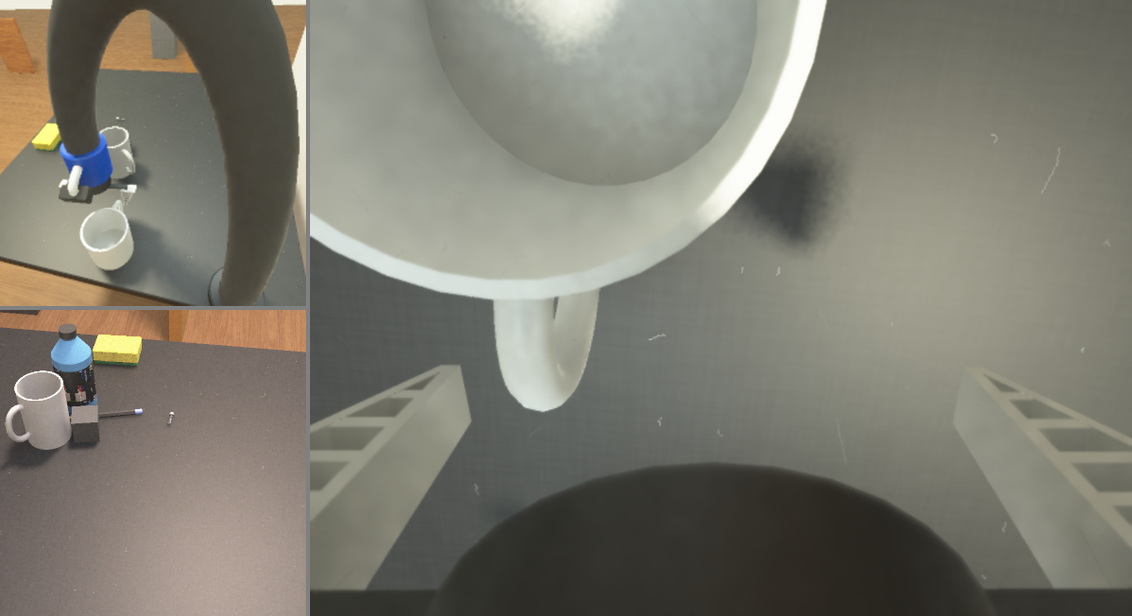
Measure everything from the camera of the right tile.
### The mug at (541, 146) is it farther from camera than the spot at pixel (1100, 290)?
nope

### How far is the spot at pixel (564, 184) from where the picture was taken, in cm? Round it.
That's 14 centimeters.

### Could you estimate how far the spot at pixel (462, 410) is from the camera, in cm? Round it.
Approximately 11 centimeters.

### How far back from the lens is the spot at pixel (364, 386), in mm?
177 millimeters.

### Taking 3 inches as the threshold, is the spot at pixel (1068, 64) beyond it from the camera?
yep

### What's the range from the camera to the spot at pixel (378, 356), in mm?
It's roughly 173 millimeters from the lens.

